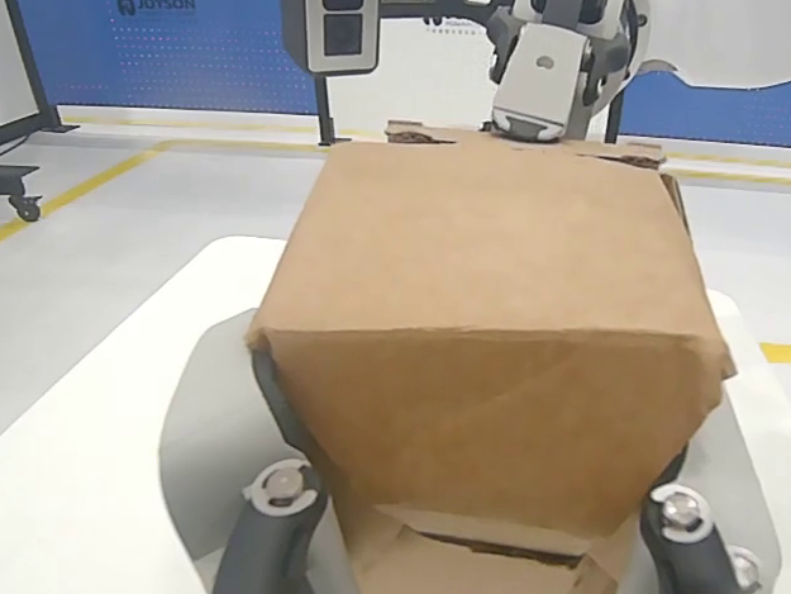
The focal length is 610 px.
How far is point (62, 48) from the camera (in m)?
2.899
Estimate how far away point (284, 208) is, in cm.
234.7
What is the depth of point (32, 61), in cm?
291.7
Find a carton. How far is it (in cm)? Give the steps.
Position in the image: (485, 319)
Opposite edges: (273, 355), (718, 399)
Size in pixels = √((718 − 273)² + (399 − 355)²) = 447 px
Actual size ≈ 6.8 cm
Depth = focal length × actual size / size in pixels = 610 × 6.8 / 447 = 9.3 cm
